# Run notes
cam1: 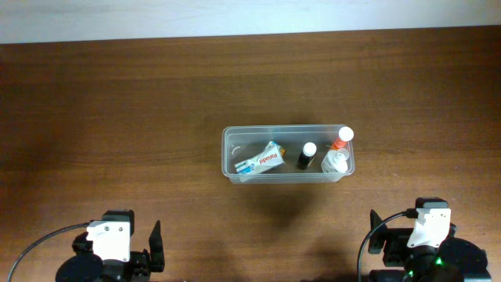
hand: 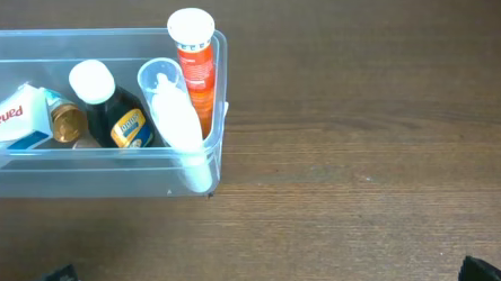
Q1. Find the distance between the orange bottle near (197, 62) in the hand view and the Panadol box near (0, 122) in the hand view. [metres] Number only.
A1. 0.193

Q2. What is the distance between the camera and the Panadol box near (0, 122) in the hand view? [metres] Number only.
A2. 0.331

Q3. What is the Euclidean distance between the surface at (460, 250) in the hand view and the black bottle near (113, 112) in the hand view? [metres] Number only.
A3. 0.329

